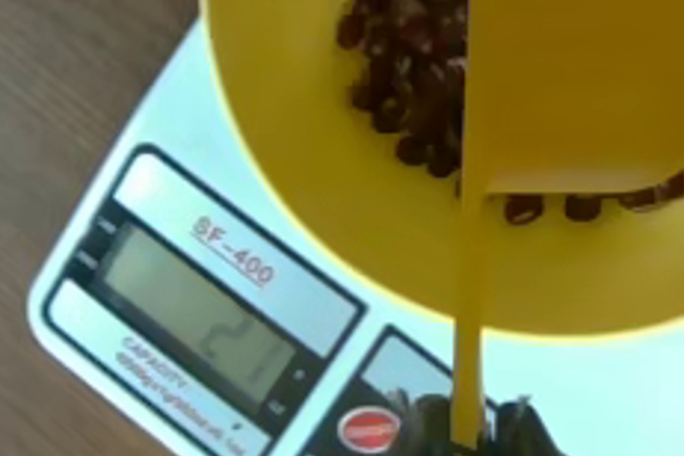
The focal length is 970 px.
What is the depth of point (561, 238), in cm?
18.9
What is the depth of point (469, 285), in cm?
8.9
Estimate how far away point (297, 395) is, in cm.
22.6
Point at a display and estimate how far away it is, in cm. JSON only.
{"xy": [155, 276], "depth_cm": 23.1}
